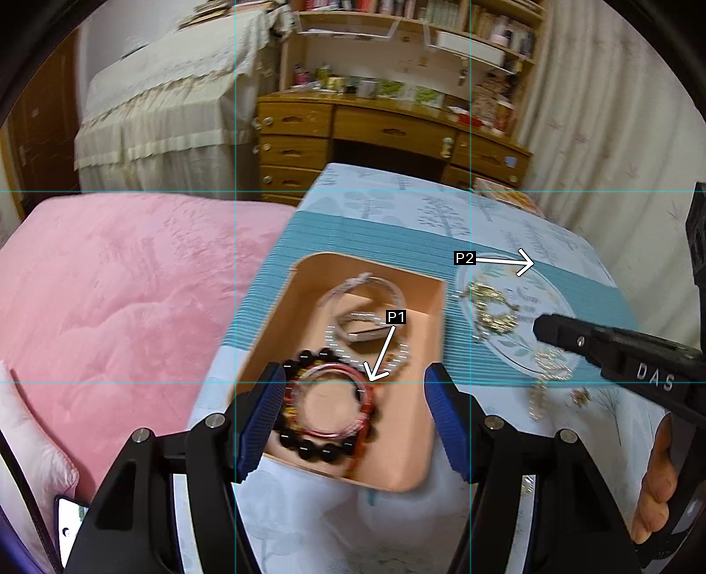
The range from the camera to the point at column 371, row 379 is 214 millimeters.
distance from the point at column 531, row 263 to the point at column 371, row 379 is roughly 336 millimeters
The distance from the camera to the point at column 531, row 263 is 365 millimeters.
